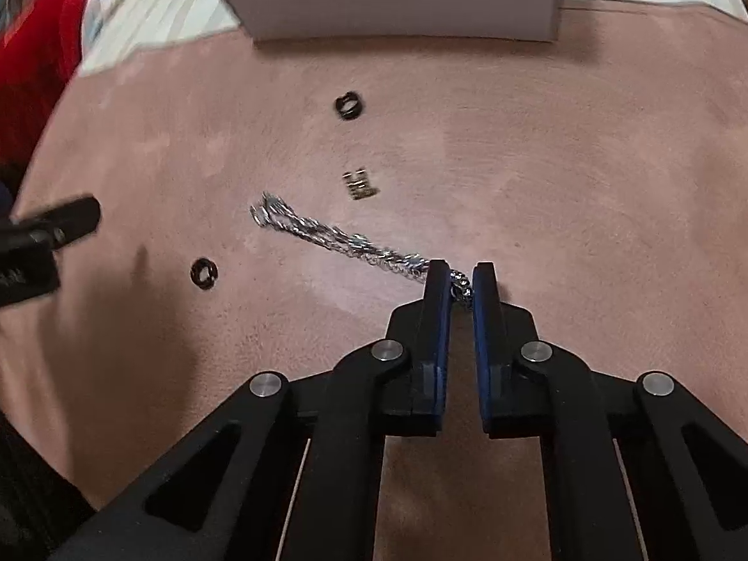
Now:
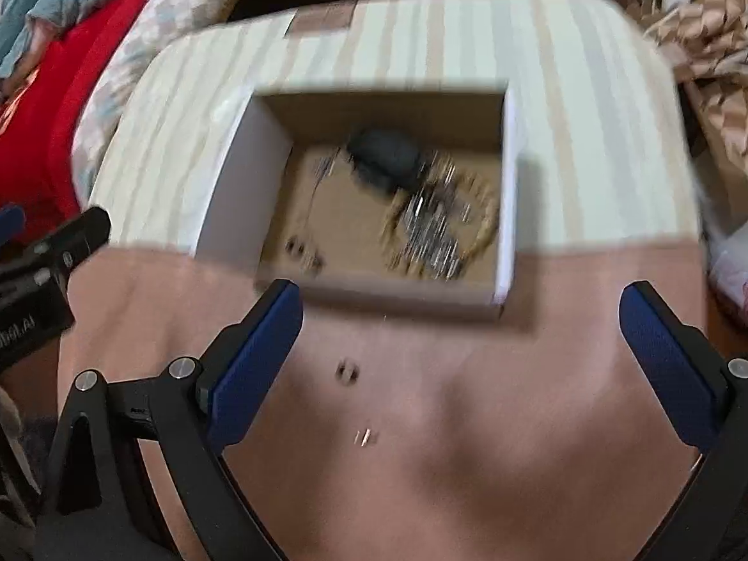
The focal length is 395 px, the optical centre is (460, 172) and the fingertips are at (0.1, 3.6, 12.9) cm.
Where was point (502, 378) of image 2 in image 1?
[561, 96]
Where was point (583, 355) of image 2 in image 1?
[654, 78]
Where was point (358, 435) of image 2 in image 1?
[353, 171]
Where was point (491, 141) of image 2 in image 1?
out of view
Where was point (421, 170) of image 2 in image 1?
out of view
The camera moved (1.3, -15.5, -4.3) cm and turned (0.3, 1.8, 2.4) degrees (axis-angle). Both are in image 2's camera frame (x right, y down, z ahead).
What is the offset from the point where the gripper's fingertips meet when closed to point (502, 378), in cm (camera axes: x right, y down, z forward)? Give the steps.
In image 1: (561, 96)
Lens distortion: too large to triangulate
Depth ~ 21.4 cm
Right of the camera ~ 2.5 cm
Down from the camera ~ 12.4 cm
Offset = (right, down, depth) - fingertips = (2.5, 12.4, 21.4) - (0.1, 3.6, 12.9) = (2.4, 8.8, 8.5) cm
If I closed now, would that point be between the fingertips? no
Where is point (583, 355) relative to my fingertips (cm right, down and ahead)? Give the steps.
In image 1: (654, 78)
Lens distortion: too large to triangulate
Depth ~ 21.5 cm
Right of the camera ~ 7.5 cm
Down from the camera ~ 11.2 cm
Offset = (right, down, depth) - fingertips = (7.5, 11.2, 21.5) - (0.1, 3.6, 12.9) = (7.4, 7.6, 8.6) cm
If I closed now, would that point be between the fingertips? no
